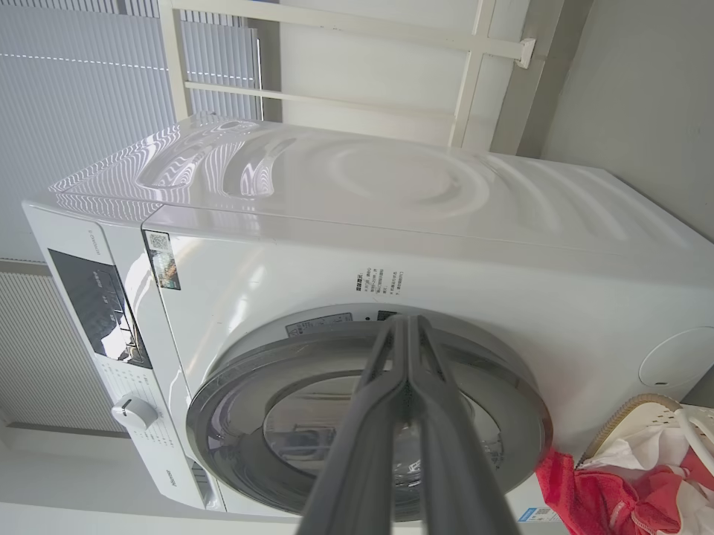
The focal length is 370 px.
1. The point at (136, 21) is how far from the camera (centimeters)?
Approximately 119.0 cm.
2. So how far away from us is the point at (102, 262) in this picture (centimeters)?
Approximately 40.9 cm.
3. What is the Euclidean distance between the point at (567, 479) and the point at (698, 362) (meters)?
Approximately 0.242 m.
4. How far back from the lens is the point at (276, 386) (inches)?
Approximately 16.9 in.
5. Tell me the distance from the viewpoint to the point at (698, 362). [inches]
Approximately 16.6 in.
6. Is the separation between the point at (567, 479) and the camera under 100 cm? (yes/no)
Yes.
